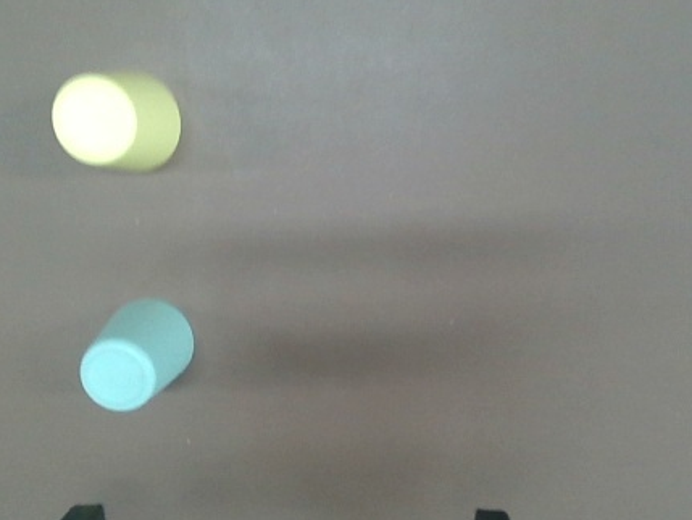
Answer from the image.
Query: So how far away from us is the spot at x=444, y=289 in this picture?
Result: 51.8 cm
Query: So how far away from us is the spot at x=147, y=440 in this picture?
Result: 54.5 cm
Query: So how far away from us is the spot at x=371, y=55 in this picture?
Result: 48.3 cm
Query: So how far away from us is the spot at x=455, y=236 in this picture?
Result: 51.0 cm
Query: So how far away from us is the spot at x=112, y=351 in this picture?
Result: 44.0 cm
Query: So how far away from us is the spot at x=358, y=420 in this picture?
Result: 54.1 cm
